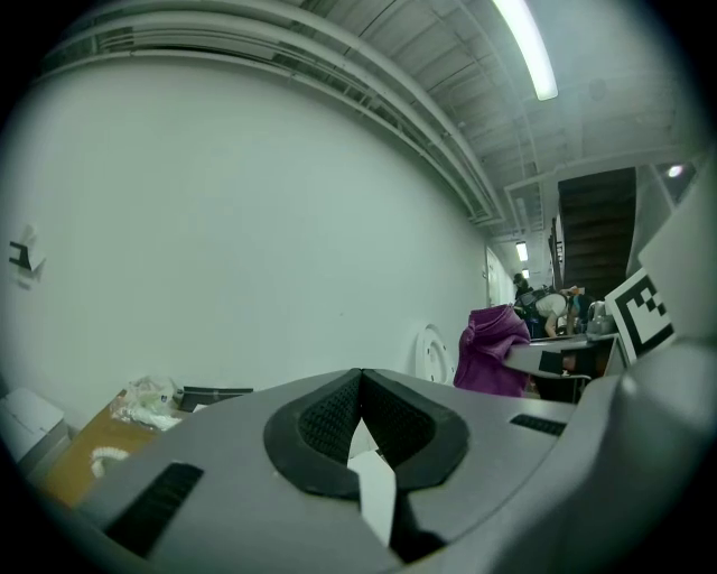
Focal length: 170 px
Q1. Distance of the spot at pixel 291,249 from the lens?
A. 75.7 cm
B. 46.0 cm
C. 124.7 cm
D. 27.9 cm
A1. A

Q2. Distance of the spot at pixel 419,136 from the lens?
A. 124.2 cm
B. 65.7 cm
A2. A

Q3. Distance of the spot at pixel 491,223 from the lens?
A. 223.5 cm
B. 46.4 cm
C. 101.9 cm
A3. A

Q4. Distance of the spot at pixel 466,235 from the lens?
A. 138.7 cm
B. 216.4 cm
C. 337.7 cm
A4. B

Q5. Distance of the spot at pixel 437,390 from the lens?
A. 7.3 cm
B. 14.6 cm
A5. A

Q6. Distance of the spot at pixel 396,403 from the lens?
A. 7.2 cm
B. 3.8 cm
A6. A

